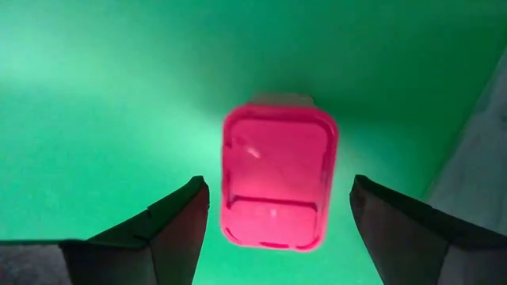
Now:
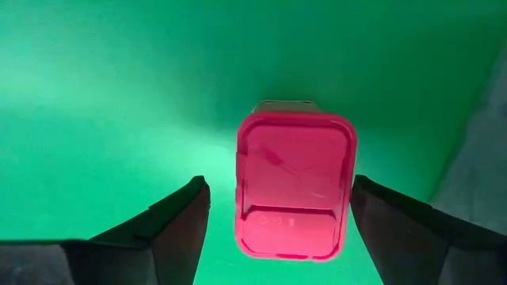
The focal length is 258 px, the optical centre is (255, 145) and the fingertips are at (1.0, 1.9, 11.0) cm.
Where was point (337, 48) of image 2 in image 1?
[336, 43]
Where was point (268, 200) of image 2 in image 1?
[252, 191]
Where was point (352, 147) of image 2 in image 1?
[333, 142]
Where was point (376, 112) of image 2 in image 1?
[372, 106]
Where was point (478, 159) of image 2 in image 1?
[472, 159]
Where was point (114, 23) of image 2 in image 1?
[121, 10]
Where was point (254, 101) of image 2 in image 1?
[253, 90]
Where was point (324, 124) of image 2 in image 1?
[306, 119]
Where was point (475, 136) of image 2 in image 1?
[471, 136]
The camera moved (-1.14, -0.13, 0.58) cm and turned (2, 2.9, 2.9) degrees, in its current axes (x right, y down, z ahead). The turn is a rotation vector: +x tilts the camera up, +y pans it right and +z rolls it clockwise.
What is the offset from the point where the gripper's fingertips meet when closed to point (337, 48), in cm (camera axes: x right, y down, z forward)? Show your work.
Match in image 1: (336, 43)
Lens distortion: small
With the camera's turn undone = (336, 43) rotated by (-2, -2.9, -2.9) degrees = (316, 51)
Disparity in x = 316 − 337 = -21 px
Pixels from centre = 316 − 255 = 61 px
Depth = (focal length × move right − pixels from centre × move ahead) ÷ disparity = (258 × (-1.14) − 61 × 0.58) ÷ (-21) = (-294.12 − 35.38) ÷ (-21) = -329.5 ÷ (-21) = 15.7 cm
Right of the camera = (x − centre x) × depth ÷ focal length = (337 − 255) × 15.7 ÷ 258 = 5.0 cm
Down from the camera = (y − centre y) × depth ÷ focal length = (48 − 145) × 15.7 ÷ 258 = -5.9 cm
From the fingertips = (right, down, depth) − fingertips = (5.0, -5.9, 15.7) − (1.0, 1.9, 11.0) = (4.0, -7.8, 4.7) cm
Is that point where the fingertips would close? no
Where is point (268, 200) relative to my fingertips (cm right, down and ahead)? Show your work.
Match in image 1: (252, 191)
Lens distortion: small
With the camera's turn undone = (252, 191) rotated by (-2, -2.9, -2.9) degrees = (241, 201)
Disparity in x = 241 − 268 = -27 px
Pixels from centre = 241 − 255 = -14 px
Depth = (focal length × move right − pixels from centre × move ahead) ÷ disparity = (258 × (-1.14) − (-14) × 0.58) ÷ (-27) = (-294.12 − (-8.12)) ÷ (-27) = -286 ÷ (-27) = 10.6 cm
Right of the camera = (x − centre x) × depth ÷ focal length = (268 − 255) × 10.6 ÷ 258 = 0.5 cm
Down from the camera = (y − centre y) × depth ÷ focal length = (200 − 145) × 10.6 ÷ 258 = 2.3 cm
From the fingertips = (right, down, depth) − fingertips = (0.5, 2.3, 10.6) − (1.0, 1.9, 11.0) = (-0.5, 0.4, -0.4) cm
Is that point where the fingertips would close? yes
